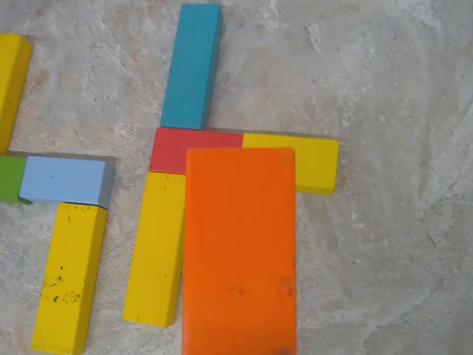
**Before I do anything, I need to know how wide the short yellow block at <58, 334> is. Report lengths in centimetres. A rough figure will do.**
I'd put it at 3 centimetres.

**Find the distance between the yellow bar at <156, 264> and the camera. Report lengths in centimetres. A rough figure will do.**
22 centimetres, roughly.

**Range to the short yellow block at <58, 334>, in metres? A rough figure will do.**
About 0.22 metres.

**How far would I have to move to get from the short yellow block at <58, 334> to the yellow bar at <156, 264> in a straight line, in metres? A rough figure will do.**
My estimate is 0.07 metres.

